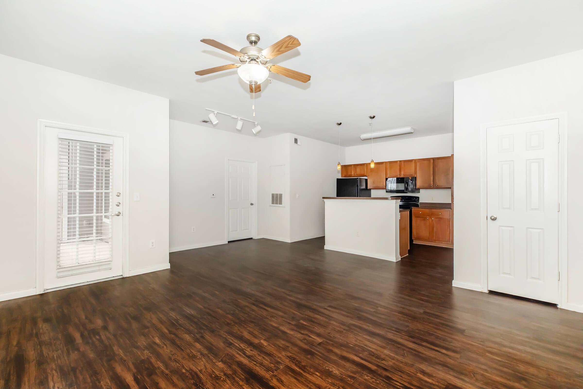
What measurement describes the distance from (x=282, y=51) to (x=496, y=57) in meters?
2.49

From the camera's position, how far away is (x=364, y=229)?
5207 mm

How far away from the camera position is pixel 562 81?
288 cm

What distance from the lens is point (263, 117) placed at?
5.18 meters

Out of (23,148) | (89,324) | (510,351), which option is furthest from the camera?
(23,148)

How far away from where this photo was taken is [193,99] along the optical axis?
4.22 meters

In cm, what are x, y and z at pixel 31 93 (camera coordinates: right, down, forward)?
(-311, -120, 313)

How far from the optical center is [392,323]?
2.48 metres

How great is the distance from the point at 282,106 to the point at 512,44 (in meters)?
3.07

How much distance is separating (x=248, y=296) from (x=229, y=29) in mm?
2868

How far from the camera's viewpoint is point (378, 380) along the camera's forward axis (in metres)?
1.72

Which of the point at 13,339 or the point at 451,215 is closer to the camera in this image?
the point at 13,339

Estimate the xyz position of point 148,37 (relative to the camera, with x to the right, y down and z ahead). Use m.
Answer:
(-1.42, -1.56, 2.59)

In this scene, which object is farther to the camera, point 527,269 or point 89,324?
point 527,269

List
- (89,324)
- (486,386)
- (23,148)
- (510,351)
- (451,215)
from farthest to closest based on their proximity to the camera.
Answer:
1. (451,215)
2. (23,148)
3. (89,324)
4. (510,351)
5. (486,386)

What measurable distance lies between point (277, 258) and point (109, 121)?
3432mm

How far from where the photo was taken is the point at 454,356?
1.97m

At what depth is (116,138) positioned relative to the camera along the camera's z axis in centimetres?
375

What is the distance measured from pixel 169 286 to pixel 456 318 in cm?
335

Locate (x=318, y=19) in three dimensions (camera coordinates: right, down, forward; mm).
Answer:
(240, -1550, 2320)

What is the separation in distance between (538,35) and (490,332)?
2.84 meters

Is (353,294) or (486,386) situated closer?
(486,386)

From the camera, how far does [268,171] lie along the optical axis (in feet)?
23.0
